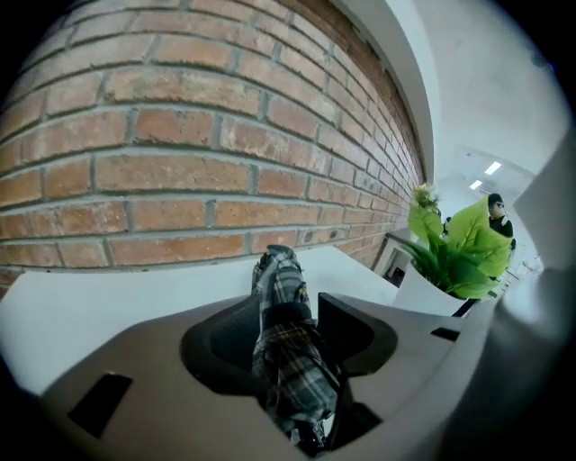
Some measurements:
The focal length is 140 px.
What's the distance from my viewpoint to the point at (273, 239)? 31.1 centimeters
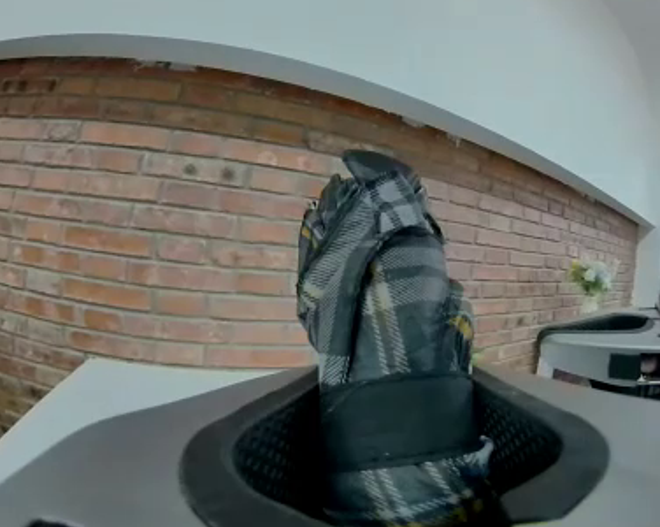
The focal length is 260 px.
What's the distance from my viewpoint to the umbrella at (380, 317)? 9.4 centimeters
